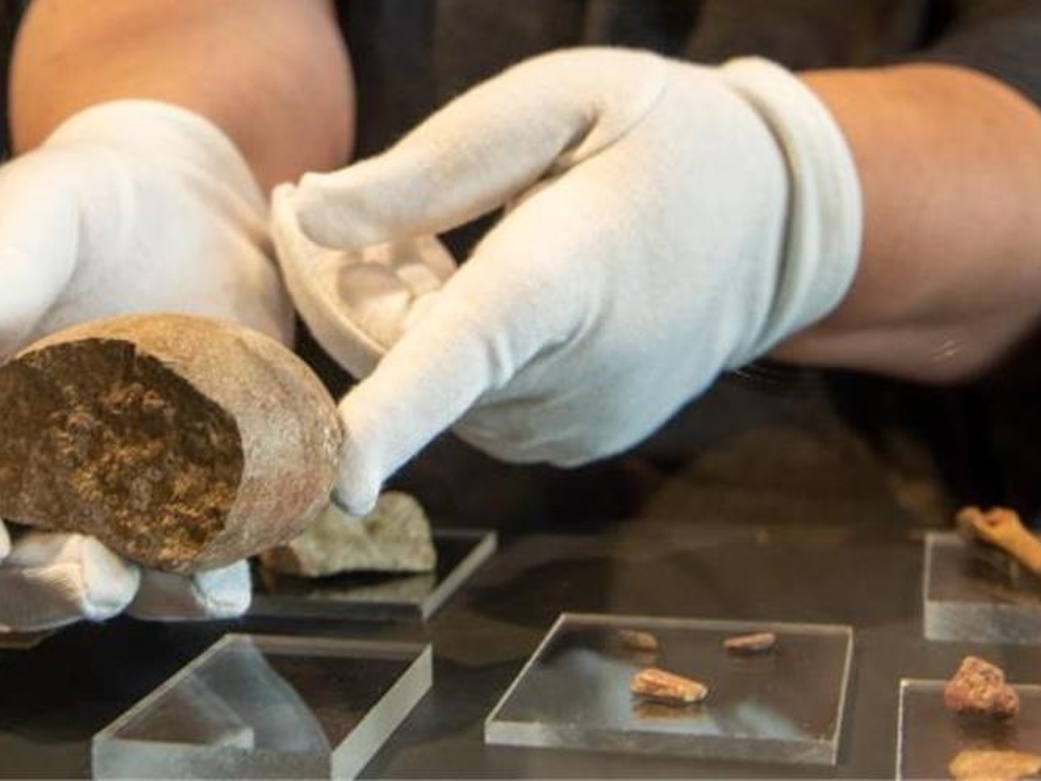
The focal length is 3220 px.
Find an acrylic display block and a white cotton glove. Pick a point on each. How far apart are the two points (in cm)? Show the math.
Acrylic display block: pixel (707, 730), depth ≈ 87.0 cm
White cotton glove: pixel (573, 253), depth ≈ 90.9 cm
Offset in the image plane ≈ 13.2 cm
Depth offset = 90.9 - 87.0 = 3.9 cm
Distance = √(offset in the image plane² + depth offset²) = √(13.2² + 3.9²) = 13.8 cm
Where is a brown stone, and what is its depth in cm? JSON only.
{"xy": [152, 438], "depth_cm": 84.0}
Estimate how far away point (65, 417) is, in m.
0.85
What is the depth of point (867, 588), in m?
1.01
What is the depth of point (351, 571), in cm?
101.9
